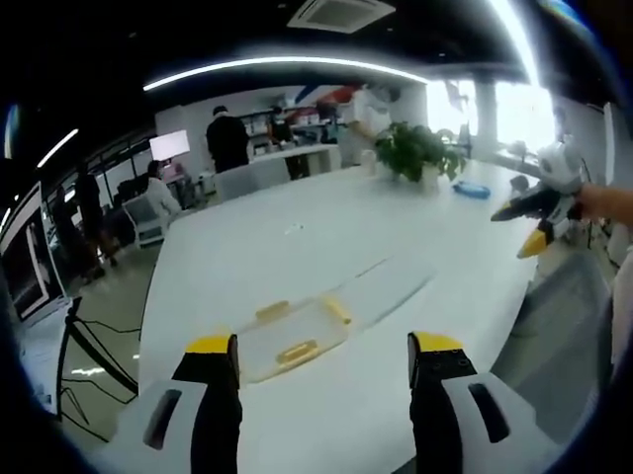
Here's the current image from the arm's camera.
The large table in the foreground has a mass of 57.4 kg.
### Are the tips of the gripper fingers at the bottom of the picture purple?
No, the tips of those gripper fingers are yellow.

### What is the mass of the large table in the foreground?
57.4 kg

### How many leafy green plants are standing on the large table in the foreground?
One plant

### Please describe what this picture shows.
The picture shows a wide-angle view of an office or workshop in which a gripper faces a large pale table holding a clear object with yellow parts and a leafy plant, with several people in the background.

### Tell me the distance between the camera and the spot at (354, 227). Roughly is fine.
The camera is 59 centimetres from the spot at (354, 227).

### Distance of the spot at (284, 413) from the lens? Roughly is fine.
It's about 19 centimetres away.

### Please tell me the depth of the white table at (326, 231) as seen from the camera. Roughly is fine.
The depth is 59 centimetres.

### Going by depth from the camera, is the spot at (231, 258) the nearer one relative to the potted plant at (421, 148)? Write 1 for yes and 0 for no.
1

